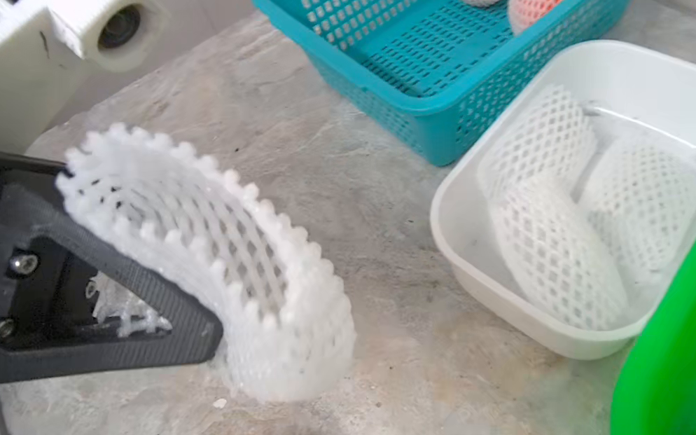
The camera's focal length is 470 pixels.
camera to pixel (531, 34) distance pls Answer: 33.7 centimeters.
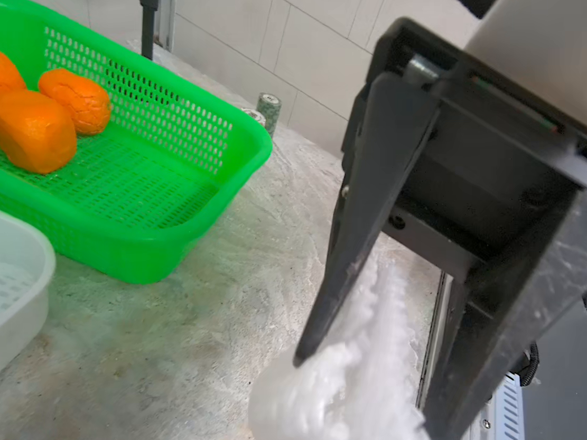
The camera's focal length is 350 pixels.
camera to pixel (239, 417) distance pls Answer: 29.8 centimeters.
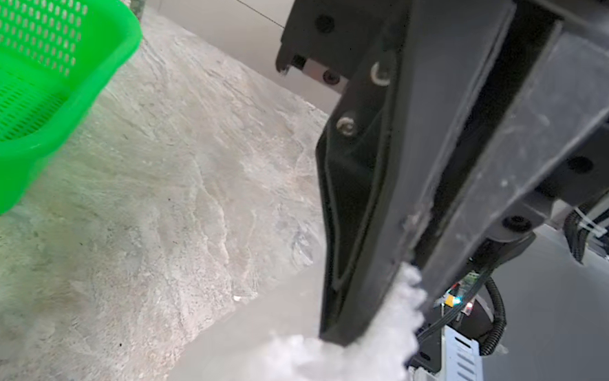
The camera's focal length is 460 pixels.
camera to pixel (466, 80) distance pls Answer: 10.6 centimeters.
